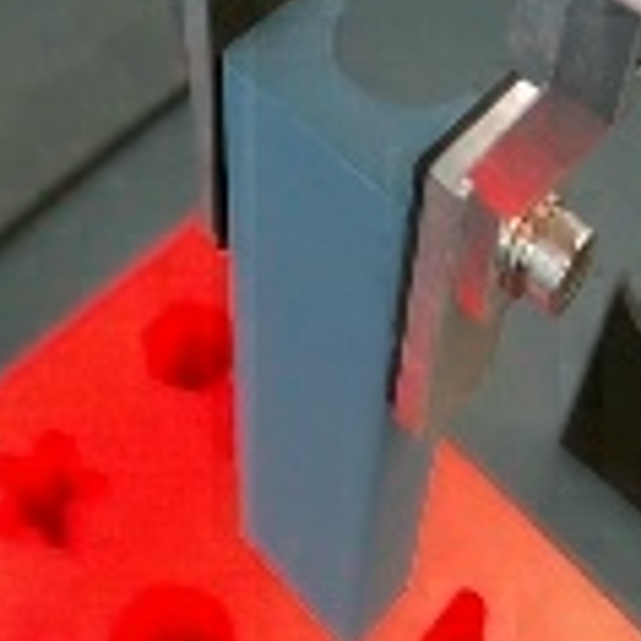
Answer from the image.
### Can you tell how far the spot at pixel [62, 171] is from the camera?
About 0.432 m from the camera.

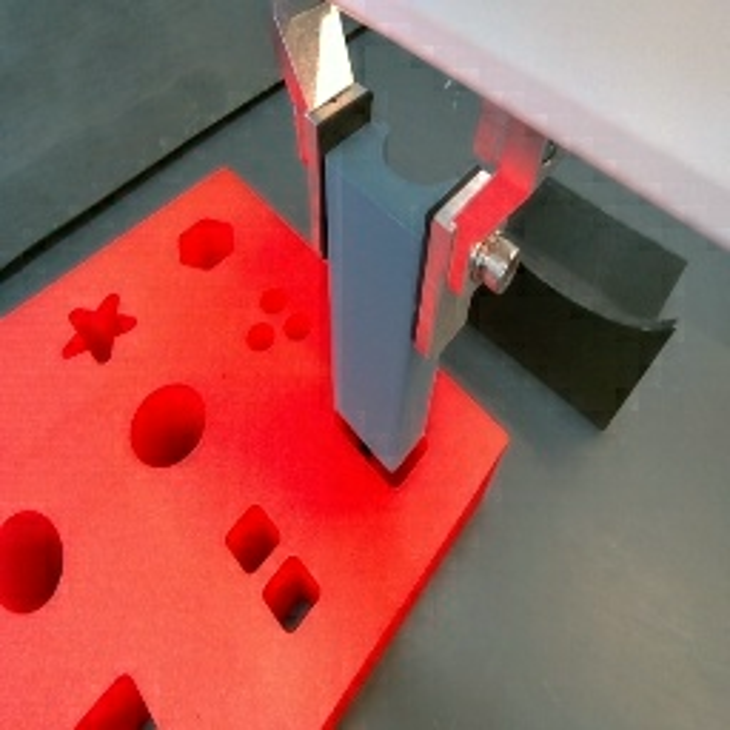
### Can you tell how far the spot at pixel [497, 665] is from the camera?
About 0.215 m from the camera.

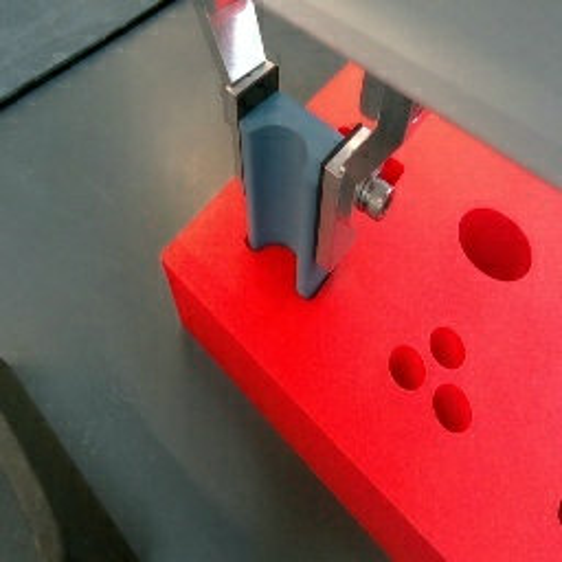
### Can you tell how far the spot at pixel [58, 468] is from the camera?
About 0.140 m from the camera.

